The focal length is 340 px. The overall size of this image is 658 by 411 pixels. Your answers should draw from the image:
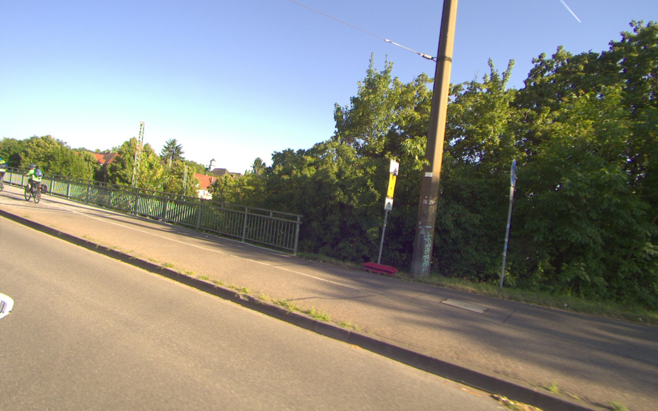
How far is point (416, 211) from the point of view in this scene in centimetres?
1004

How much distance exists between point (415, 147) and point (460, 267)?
3.54 metres

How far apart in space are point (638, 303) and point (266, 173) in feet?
43.1

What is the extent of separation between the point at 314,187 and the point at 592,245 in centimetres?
781

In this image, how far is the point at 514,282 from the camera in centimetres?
915

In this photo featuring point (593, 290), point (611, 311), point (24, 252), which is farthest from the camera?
point (593, 290)

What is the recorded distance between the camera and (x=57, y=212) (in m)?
12.9

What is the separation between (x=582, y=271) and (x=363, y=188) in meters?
6.10

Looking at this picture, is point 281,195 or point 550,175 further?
point 281,195

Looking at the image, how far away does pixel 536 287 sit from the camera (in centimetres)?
889

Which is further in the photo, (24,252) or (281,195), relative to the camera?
(281,195)

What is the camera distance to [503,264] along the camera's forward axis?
31.6ft

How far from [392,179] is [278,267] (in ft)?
12.3

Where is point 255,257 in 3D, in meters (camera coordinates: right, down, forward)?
(-1.99, 1.09, 8.92)

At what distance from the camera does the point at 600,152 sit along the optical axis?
8.12 meters

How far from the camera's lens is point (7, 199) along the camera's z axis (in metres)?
15.0

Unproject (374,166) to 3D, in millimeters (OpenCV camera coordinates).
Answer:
(1278, -1337, 9802)

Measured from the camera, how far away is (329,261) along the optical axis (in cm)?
974

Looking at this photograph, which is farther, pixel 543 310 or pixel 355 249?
pixel 355 249

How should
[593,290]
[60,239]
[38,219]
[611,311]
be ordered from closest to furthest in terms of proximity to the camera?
[611,311] < [60,239] < [593,290] < [38,219]

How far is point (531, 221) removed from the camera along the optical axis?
8905mm

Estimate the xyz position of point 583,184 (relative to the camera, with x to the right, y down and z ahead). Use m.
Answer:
(5.99, -0.69, 8.02)

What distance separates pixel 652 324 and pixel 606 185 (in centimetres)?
298
